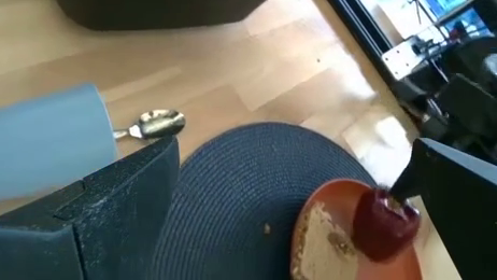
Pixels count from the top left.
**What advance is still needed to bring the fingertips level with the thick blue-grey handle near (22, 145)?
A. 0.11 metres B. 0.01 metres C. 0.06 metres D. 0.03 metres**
A. 0.11 metres

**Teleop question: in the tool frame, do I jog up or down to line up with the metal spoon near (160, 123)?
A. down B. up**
A. down

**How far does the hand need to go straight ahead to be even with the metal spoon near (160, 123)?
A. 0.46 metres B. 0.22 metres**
B. 0.22 metres

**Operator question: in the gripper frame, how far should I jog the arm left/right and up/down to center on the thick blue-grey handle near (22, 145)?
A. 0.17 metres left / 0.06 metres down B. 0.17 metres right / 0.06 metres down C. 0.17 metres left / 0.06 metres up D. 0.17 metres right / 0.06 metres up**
A. 0.17 metres left / 0.06 metres down

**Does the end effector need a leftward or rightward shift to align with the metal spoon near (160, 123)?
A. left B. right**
A. left

